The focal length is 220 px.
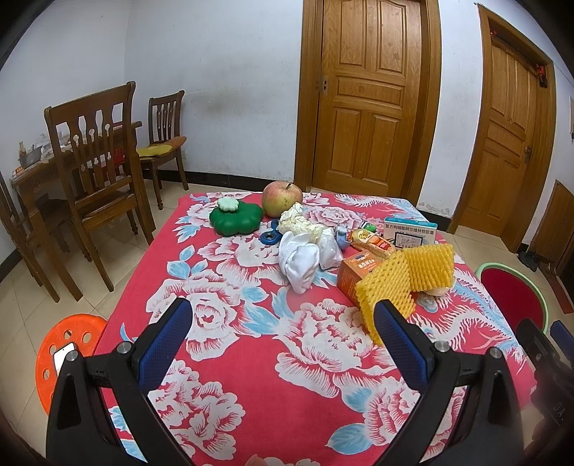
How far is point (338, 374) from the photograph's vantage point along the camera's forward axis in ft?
0.58

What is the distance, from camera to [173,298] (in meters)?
0.25

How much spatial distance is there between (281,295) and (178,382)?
15.8 cm

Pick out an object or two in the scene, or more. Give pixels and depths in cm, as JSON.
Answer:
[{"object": "floral tablecloth", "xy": [250, 358], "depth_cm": 19.2}, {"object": "apple", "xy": [281, 196], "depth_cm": 37.1}]

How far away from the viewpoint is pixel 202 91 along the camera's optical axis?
144.5 cm

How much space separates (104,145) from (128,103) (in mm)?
199

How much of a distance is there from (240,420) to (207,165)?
2.00 meters

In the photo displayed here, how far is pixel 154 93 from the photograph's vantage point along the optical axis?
4.973 feet

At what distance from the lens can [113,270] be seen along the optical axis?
1004 millimetres

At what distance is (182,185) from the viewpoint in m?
1.95

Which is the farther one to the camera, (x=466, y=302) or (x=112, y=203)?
(x=112, y=203)

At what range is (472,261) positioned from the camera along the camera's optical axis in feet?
3.78

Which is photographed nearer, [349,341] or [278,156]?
[349,341]

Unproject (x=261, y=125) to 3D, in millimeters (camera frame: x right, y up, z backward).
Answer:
(-170, 841, -1514)

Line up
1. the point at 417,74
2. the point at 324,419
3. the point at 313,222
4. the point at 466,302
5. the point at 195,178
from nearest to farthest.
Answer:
the point at 324,419 → the point at 466,302 → the point at 313,222 → the point at 417,74 → the point at 195,178

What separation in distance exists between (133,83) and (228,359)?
0.99m

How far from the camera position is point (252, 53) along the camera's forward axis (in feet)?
3.89

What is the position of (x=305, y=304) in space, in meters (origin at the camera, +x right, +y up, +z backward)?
(0.025, -0.079, -0.251)
